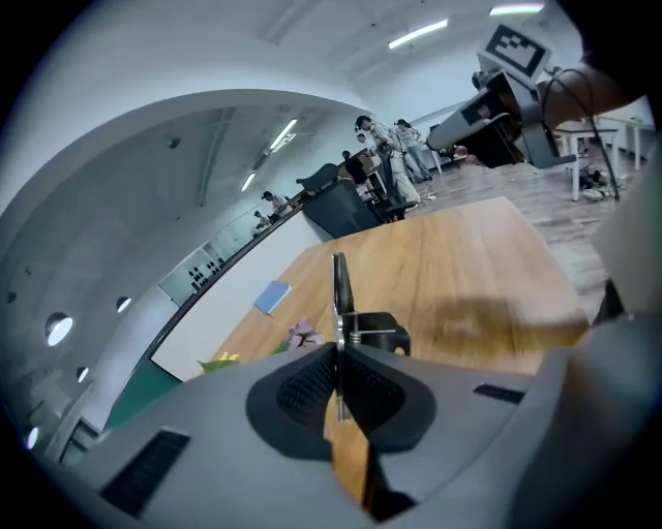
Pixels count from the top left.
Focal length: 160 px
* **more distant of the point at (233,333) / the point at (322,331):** The point at (233,333).
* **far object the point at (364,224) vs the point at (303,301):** The point at (364,224).
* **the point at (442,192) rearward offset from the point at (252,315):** 157.7 cm.
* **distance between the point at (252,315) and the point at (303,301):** 29.2 cm.
